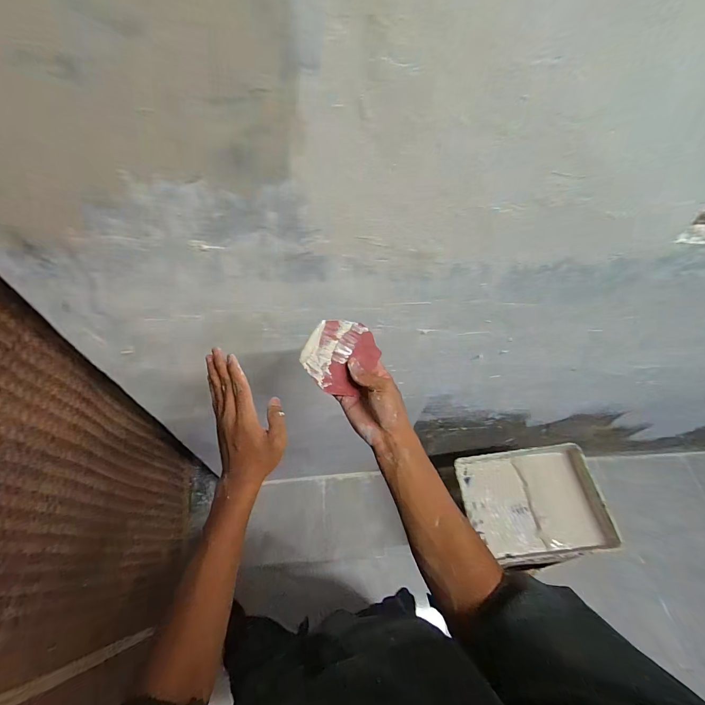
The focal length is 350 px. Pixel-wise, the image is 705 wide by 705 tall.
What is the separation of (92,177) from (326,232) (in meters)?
0.248

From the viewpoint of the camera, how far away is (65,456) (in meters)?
0.696

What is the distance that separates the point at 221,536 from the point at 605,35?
60.9cm

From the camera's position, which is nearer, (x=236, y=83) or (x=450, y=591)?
(x=236, y=83)

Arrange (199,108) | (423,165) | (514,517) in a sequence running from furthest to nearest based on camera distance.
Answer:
(514,517) > (423,165) > (199,108)

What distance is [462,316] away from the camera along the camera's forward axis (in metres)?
0.604

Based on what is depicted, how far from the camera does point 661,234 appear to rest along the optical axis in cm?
45.7

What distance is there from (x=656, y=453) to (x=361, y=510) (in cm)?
124.7

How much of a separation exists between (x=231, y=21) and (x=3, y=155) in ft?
0.847

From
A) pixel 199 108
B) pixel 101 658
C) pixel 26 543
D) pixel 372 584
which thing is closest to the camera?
pixel 199 108

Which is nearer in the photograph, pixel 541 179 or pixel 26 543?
pixel 541 179

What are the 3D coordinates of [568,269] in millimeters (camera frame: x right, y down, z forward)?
(308, -118, 505)

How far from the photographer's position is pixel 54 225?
15.42 inches

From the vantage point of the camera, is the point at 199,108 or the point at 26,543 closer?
the point at 199,108

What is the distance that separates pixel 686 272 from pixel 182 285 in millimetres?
739

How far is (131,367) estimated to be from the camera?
64.1cm

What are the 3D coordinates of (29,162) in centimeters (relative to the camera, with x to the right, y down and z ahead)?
(-31.6, -18.6, 33.5)

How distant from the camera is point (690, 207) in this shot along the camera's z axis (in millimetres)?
426

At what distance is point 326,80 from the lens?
0.301 meters

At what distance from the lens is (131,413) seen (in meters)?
0.965

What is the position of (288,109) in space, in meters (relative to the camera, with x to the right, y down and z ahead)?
(-0.058, -0.220, 0.317)

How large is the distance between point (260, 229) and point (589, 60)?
1.150ft

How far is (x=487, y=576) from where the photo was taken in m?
0.369
